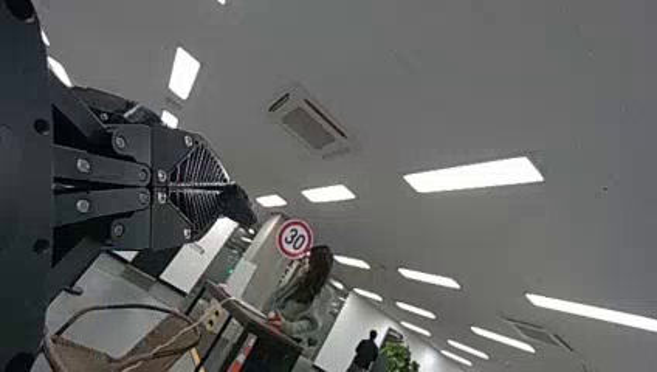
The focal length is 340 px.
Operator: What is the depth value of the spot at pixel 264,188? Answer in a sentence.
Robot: That's 6.07 metres.
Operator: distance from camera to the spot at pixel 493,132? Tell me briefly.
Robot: About 2.36 metres.
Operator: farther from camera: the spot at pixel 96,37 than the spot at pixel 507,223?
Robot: Yes
